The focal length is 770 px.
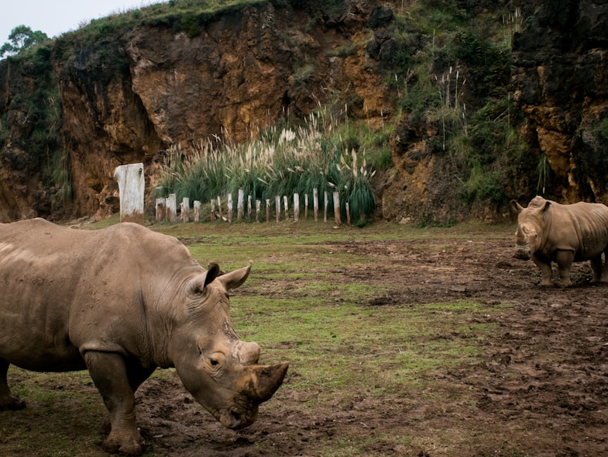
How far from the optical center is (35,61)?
36.2m

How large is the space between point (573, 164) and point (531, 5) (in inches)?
219

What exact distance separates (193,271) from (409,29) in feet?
74.2

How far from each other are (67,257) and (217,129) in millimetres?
26383

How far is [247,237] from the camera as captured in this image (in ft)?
64.7

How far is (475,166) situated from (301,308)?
11806 mm

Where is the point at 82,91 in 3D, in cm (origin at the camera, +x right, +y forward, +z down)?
(-961, 3328, -591)

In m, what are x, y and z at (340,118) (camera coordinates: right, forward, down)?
(1.27, 26.92, -3.84)

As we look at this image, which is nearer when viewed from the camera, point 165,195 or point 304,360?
point 304,360

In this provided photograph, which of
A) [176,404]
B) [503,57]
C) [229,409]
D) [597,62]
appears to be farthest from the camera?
[503,57]

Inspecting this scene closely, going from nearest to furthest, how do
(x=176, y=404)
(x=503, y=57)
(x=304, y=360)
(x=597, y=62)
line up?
(x=176, y=404) < (x=304, y=360) < (x=597, y=62) < (x=503, y=57)

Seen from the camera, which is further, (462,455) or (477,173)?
(477,173)

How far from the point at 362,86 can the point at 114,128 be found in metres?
11.7

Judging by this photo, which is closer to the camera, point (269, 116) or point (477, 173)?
point (477, 173)

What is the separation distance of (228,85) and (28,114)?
426 inches

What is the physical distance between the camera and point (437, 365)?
6.75 metres

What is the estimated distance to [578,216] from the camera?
11241 mm

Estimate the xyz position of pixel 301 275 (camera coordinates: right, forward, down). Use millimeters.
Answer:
(-39, 12759, 781)

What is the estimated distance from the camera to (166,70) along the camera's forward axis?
102ft

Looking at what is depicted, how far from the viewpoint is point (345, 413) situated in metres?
5.55

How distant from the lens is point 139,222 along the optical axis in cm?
1425

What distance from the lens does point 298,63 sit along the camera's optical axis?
2983cm

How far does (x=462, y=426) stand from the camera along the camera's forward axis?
17.1 feet
